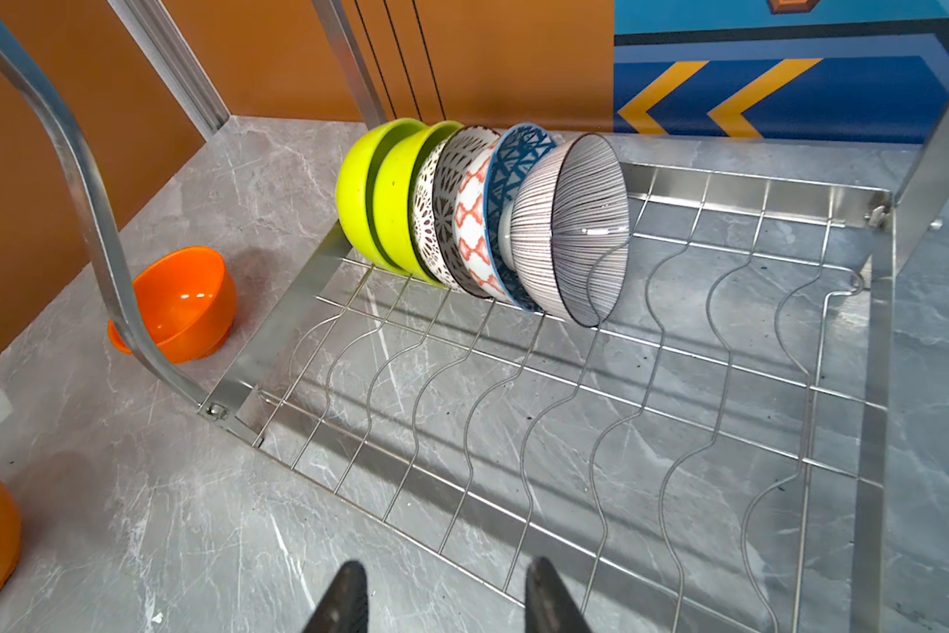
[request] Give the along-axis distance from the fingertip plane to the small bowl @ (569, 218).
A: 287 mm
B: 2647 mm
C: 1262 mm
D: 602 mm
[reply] A
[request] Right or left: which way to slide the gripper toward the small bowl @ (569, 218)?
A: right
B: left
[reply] A
